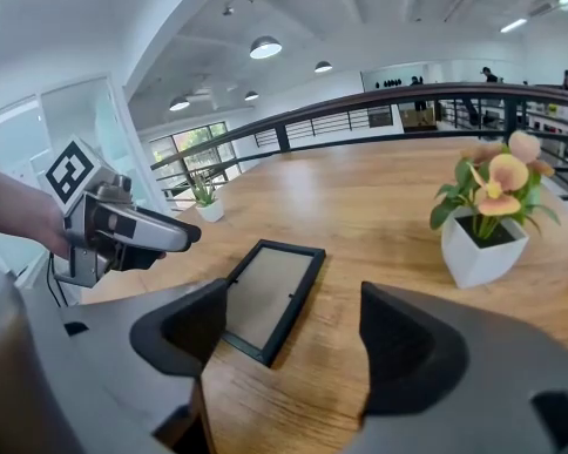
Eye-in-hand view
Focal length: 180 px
**Which sits in front relative to the camera, the spot at pixel (337, 167) or the spot at pixel (278, 85)?**
the spot at pixel (337, 167)

**The spot at pixel (393, 74) vs the spot at pixel (147, 222): how much deeper into the scene is the first, in meters?**
3.53 m

**The spot at pixel (393, 74) and the spot at pixel (147, 222): distance, in meters?**
6.80 m

**If you measured from the camera, would the spot at pixel (437, 217) or the spot at pixel (150, 82) be closer?**
the spot at pixel (437, 217)

**distance camera the spot at pixel (164, 123)
[meters]**
3.73 m

**Judging from the image, how far is the spot at pixel (164, 123) from the spot at pixel (278, 85), in meters?**
3.70 m

**I need the actual distance from the spot at pixel (337, 167) to the spot at pixel (437, 217), not the on-screen one. [meters]**
0.43 m

